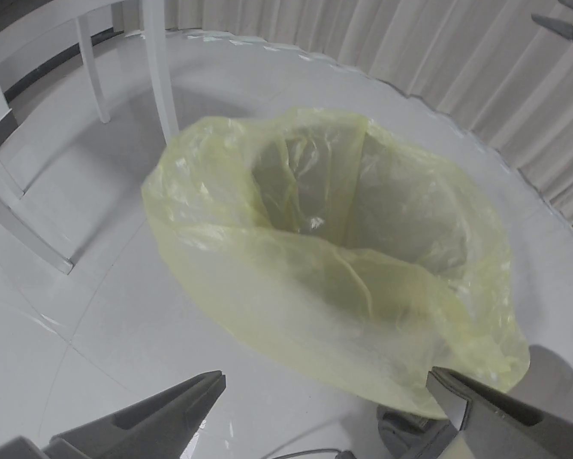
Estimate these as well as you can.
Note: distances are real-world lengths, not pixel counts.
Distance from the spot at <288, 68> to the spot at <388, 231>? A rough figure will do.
I get 102cm.
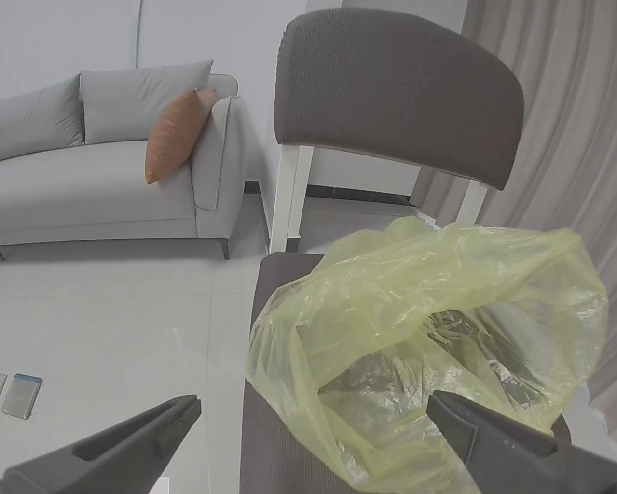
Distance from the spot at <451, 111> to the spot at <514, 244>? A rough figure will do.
I get 26cm.
